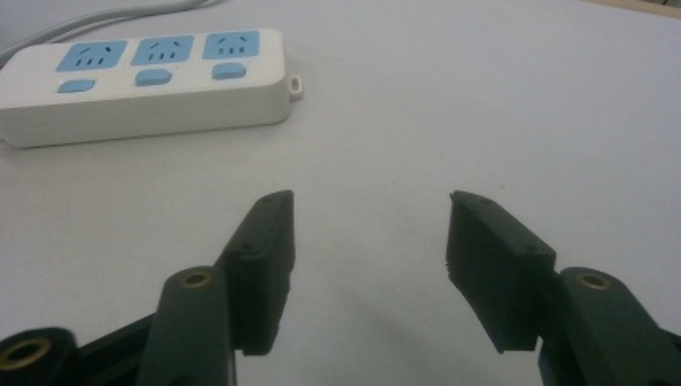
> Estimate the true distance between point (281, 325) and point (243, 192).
7.4 cm.
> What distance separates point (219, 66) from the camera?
20.0 cm.
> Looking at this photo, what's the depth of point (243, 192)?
18.2 cm.
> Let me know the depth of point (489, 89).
23.9 cm.
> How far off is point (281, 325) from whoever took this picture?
13.8 cm.
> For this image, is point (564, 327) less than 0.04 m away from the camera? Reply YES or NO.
NO.
